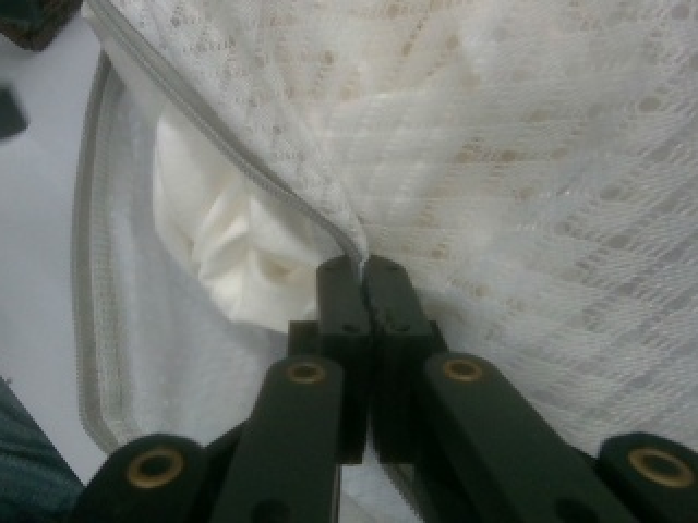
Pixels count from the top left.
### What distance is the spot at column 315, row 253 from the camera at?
Depth: 14.1 centimeters.

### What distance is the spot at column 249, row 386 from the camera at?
Depth: 18.1 centimeters.

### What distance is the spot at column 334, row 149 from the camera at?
Depth: 14.2 centimeters.

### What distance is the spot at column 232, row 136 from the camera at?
Depth: 11.7 centimeters.

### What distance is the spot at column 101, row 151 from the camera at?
Depth: 20.3 centimeters.

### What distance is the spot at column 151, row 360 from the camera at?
Depth: 18.8 centimeters.

